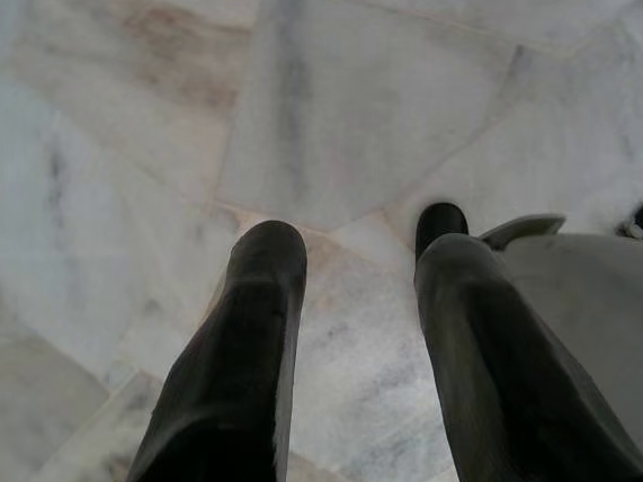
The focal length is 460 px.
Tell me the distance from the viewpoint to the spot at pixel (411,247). 63.7 cm, roughly.
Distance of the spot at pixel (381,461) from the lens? About 68.6 cm from the camera.
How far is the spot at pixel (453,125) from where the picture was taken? Somewhere near 60.9 cm.
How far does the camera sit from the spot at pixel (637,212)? 60.0 cm from the camera.
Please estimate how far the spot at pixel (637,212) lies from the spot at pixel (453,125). Looks like 27.3 cm.
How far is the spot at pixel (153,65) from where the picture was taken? 65.1 cm from the camera.
